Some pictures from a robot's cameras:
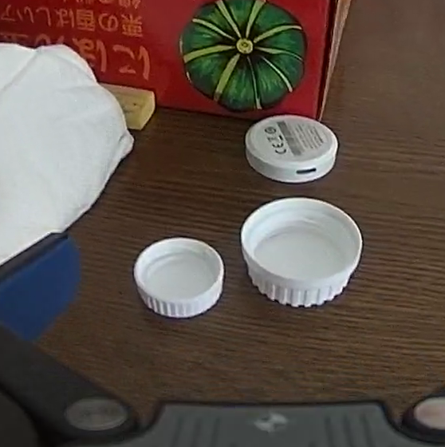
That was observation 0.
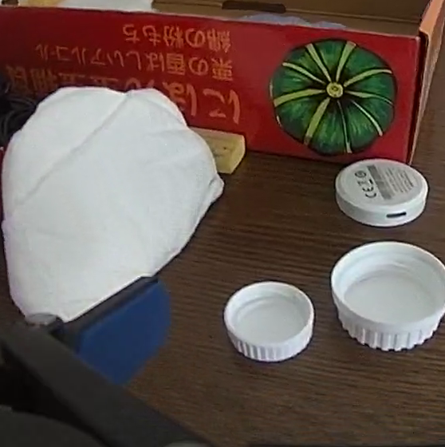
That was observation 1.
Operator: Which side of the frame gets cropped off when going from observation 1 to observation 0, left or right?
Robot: Left
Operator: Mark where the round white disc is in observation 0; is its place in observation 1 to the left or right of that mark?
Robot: Right
